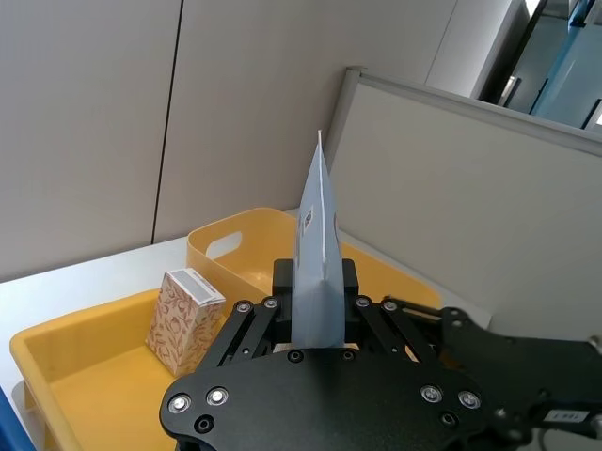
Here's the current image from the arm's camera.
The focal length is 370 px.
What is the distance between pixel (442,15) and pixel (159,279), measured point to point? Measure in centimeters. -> 105.3 cm
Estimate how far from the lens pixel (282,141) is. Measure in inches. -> 30.3 in
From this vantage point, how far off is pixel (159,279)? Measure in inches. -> 21.5 in
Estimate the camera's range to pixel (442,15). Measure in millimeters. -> 1053 mm
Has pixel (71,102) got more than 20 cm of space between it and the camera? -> yes
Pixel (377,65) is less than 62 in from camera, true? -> yes
